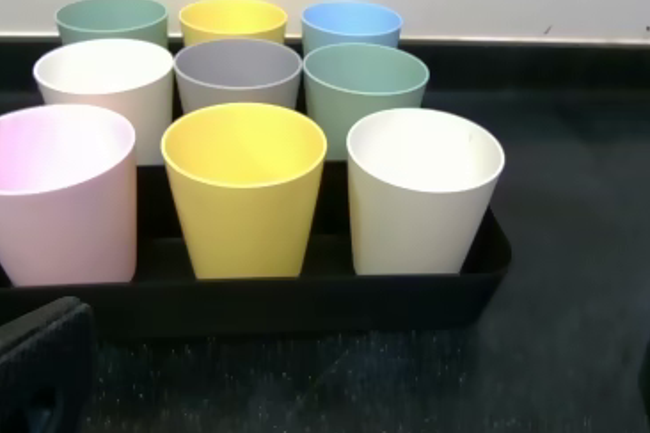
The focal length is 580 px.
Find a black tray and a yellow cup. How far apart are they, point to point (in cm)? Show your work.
Black tray: pixel (167, 306), depth ~ 26.1 cm
Yellow cup: pixel (242, 148), depth ~ 30.3 cm
Offset across the image ~ 7.8 cm
Depth offset = 30.3 - 26.1 = 4.2 cm
Total distance = sqrt(offset across the image**2 + depth offset**2) = sqrt(7.8**2 + 4.2**2) = 8.9 cm
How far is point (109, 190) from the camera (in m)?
0.25
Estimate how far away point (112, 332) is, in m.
0.27
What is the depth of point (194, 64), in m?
0.35
